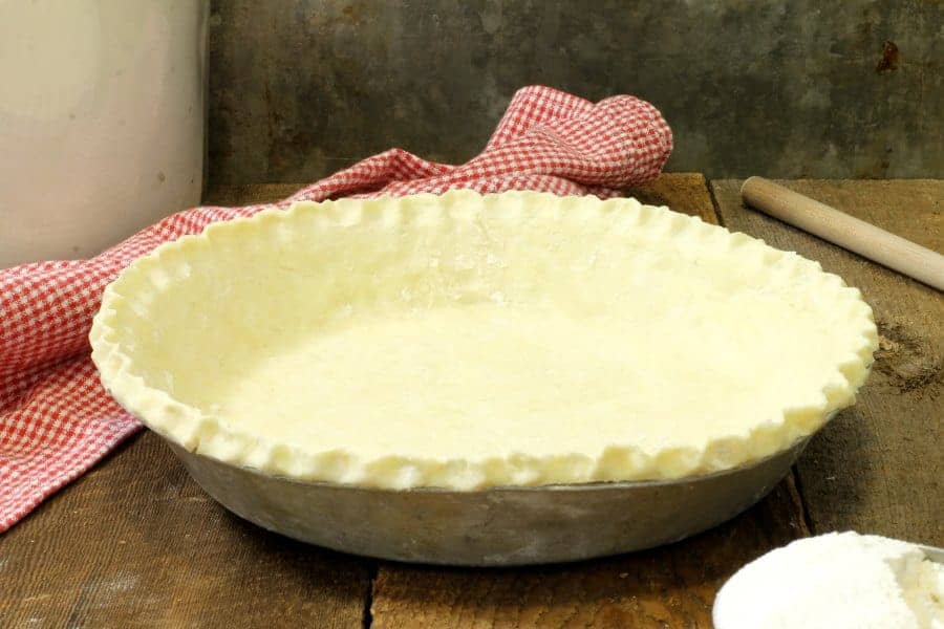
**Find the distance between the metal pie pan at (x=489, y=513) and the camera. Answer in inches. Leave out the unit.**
20.9

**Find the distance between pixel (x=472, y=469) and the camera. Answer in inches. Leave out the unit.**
20.3

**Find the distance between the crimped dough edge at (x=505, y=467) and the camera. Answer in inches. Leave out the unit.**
20.3

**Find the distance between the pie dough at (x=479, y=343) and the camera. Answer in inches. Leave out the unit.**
26.5

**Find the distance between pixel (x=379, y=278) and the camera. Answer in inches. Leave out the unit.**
28.0

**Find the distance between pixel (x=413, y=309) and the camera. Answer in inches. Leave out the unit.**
27.8

